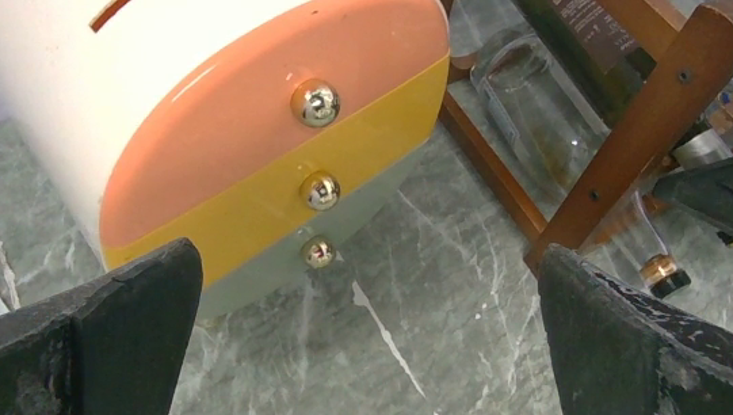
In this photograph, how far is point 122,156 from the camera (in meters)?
0.238

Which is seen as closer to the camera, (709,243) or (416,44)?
(416,44)

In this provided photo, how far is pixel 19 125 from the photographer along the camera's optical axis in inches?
12.11

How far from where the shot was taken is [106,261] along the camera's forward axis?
0.275 metres

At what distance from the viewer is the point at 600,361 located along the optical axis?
0.103 meters

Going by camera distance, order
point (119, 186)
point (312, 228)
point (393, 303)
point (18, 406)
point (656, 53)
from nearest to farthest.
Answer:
1. point (18, 406)
2. point (119, 186)
3. point (656, 53)
4. point (312, 228)
5. point (393, 303)

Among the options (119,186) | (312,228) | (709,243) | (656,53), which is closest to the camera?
(119,186)

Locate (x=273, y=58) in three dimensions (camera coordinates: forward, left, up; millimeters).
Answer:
(247, 39, 63)

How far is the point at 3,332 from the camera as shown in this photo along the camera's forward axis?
3.51 inches

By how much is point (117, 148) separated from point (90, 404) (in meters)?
0.161

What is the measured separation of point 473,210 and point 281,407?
0.723ft

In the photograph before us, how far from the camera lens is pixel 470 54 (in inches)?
21.85

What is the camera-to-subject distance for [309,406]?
1.341 feet

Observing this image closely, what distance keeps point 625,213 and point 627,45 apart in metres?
0.157

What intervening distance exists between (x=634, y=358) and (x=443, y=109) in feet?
1.419

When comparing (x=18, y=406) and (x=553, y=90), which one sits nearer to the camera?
(x=18, y=406)

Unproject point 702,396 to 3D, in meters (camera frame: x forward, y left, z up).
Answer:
(0.069, -0.041, -0.023)

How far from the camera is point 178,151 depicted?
248 mm

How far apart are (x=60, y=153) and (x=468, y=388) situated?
0.996 feet

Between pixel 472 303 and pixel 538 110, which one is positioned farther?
pixel 538 110

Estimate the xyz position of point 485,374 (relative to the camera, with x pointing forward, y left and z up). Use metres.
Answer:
(0.428, -0.088, -0.122)

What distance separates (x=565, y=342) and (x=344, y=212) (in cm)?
28.4

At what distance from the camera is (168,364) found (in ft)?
0.430
